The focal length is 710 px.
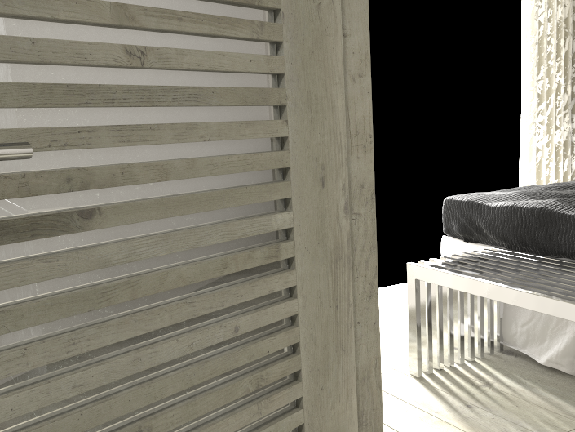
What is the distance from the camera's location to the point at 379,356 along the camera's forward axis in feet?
6.02

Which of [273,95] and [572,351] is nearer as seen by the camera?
[273,95]

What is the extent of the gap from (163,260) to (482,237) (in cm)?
273

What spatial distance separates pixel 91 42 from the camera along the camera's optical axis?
1.21 metres

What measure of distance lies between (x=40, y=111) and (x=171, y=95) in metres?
0.24

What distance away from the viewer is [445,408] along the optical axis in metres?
2.99

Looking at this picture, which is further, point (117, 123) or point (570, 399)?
point (570, 399)

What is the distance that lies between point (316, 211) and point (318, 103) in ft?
0.80

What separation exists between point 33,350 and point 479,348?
2.82 m

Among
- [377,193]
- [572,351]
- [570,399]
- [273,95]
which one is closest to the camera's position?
[273,95]

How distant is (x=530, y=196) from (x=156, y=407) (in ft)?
9.76

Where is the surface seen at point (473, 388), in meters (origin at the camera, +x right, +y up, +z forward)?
(0.85, -0.80, 3.18)

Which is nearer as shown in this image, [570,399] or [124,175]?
[124,175]

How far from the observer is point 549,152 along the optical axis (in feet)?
18.5

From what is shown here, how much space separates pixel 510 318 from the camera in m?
3.57

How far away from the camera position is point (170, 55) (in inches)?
51.9

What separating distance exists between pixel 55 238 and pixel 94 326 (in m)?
0.16

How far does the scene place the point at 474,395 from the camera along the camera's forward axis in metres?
3.10

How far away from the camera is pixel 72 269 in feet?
3.93

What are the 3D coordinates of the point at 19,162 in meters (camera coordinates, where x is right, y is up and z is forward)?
(-0.40, 0.08, 1.15)

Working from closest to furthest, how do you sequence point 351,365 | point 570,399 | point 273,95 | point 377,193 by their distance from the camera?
point 273,95 < point 351,365 < point 570,399 < point 377,193

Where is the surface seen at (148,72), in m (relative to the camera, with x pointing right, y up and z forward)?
(-0.24, 0.25, 1.31)

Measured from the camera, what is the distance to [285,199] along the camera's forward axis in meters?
1.59
